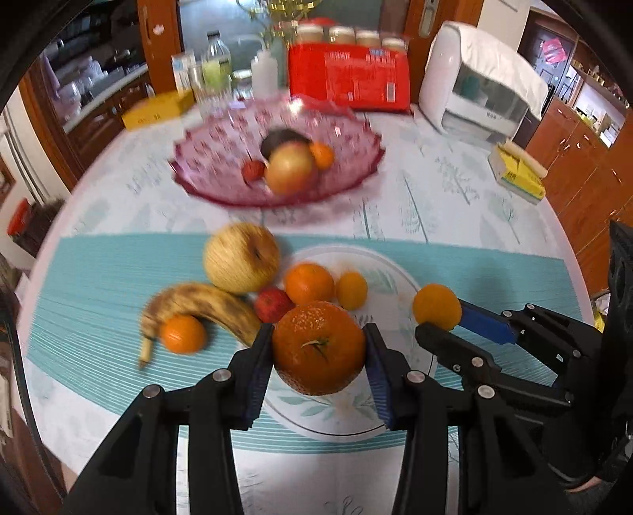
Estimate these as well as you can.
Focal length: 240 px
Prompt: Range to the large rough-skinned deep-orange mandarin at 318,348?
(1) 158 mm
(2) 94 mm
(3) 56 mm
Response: 2

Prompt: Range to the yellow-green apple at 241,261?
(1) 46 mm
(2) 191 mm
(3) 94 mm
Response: 2

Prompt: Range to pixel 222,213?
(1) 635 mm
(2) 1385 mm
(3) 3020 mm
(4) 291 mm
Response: 4

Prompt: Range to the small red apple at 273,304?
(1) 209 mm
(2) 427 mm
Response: 1

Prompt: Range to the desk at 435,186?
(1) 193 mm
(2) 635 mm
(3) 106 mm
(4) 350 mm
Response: 4

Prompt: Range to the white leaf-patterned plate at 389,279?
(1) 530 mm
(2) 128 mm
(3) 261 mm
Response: 3

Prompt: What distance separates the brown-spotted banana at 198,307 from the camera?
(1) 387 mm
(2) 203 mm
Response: 2

